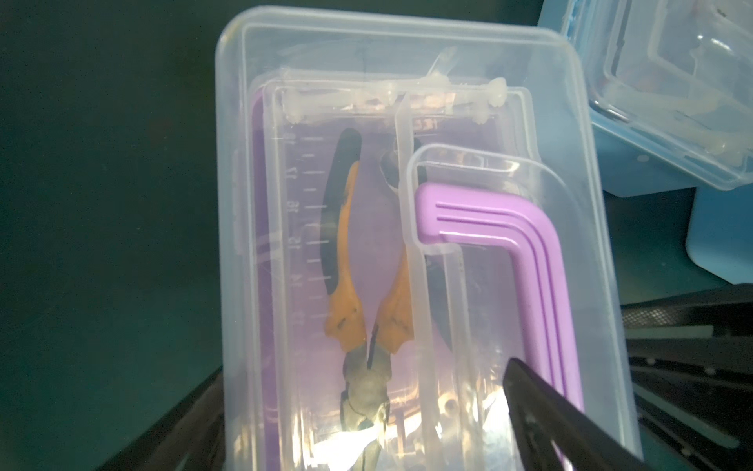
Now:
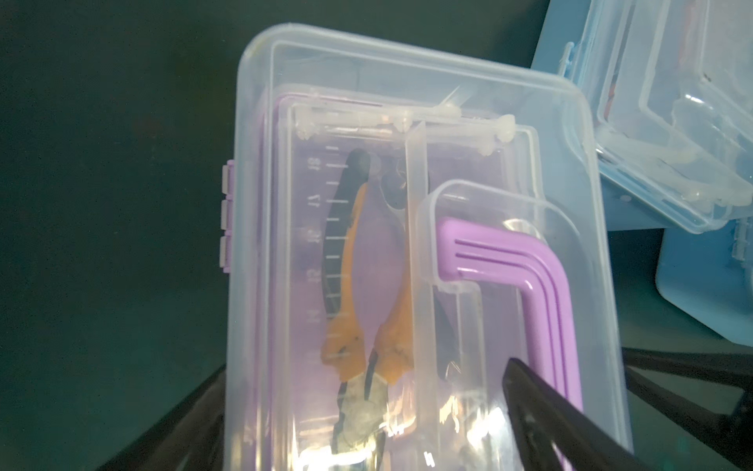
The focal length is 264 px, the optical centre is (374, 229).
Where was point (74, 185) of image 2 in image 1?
[100, 188]
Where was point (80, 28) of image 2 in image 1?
[92, 42]
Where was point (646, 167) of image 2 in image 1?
[663, 121]
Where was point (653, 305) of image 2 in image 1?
[683, 272]
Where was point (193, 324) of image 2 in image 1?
[214, 309]
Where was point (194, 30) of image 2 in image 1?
[193, 31]
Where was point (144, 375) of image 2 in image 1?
[175, 356]
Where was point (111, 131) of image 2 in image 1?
[127, 136]
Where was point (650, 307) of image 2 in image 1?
[679, 274]
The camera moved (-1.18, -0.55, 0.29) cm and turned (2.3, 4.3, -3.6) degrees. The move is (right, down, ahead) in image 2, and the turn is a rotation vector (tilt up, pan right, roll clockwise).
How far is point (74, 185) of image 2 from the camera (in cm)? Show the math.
Same point in image 1: (100, 188)
Lens distortion: small
With the camera's turn undone = (100, 188) rotated by (-2.3, -4.3, 3.6) degrees = (61, 177)
Disparity in x = 61 - 74 = -13 px
Pixels from centre = 61 - 374 = -313 px
Depth = (focal length · move right - pixels from centre · move ahead) / disparity = (264 · (-1.18) - (-313) · 0.29) / (-13) = (-311.52 - (-90.77)) / (-13) = -220.75 / (-13) = 17.0 cm
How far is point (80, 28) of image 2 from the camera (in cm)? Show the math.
Same point in image 1: (92, 42)
Lens distortion: small, but non-square pixels can throw off triangulation
Depth ≈ 17.0 cm
